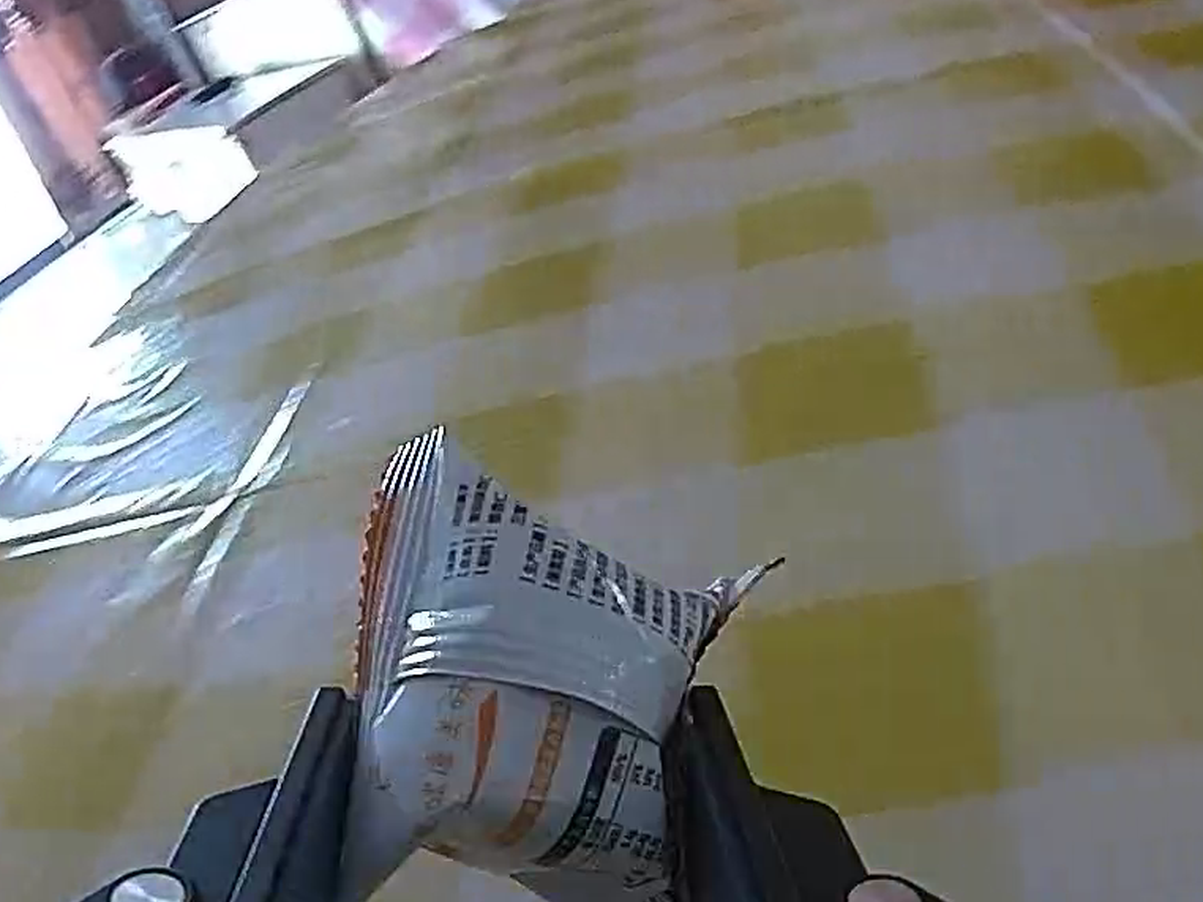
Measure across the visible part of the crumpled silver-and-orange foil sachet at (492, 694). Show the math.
Actual span ~ 3.7 cm
Opposite edges: (353, 668), (671, 728)
Apparent span = sqrt((671 - 353)**2 + (728 - 668)**2) = 324 px
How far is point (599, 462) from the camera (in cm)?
29.7
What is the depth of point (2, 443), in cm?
303.2
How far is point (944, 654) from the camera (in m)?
0.196
